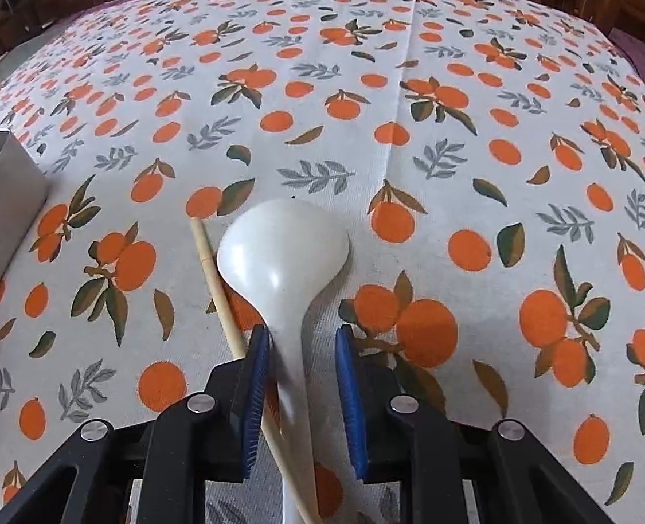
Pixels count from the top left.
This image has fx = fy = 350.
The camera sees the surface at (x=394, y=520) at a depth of 9.6 centimetres.
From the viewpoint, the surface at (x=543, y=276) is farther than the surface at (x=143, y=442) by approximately 7.3 centimetres.
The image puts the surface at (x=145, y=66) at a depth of 27.5 centimetres.
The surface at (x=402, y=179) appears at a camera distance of 17.2 centimetres.
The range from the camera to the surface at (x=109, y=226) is 17.0 centimetres.
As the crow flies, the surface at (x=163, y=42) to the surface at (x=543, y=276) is 40.4 centimetres.
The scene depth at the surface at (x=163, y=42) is 30.3 centimetres.
